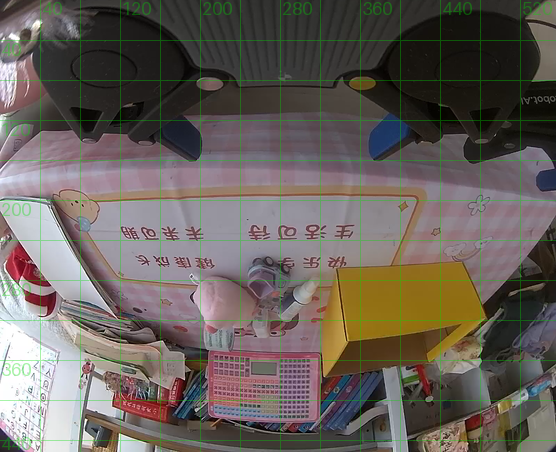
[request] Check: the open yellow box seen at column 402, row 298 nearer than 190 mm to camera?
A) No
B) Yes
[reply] A
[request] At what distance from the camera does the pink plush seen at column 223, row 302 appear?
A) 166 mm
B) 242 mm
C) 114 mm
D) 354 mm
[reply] D
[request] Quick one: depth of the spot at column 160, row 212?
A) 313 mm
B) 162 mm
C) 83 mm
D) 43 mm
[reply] A
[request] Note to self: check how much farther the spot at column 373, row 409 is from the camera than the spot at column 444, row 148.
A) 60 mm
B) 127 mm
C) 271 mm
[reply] C
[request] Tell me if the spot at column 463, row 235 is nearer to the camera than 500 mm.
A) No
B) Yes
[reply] B
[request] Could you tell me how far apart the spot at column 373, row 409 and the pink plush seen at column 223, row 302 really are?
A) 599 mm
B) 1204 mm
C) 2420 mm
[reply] A
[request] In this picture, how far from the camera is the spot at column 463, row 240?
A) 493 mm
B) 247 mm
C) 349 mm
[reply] C
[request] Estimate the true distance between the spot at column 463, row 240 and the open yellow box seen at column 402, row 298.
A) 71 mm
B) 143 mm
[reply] B
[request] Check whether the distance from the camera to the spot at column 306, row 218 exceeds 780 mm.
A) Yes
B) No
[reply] B
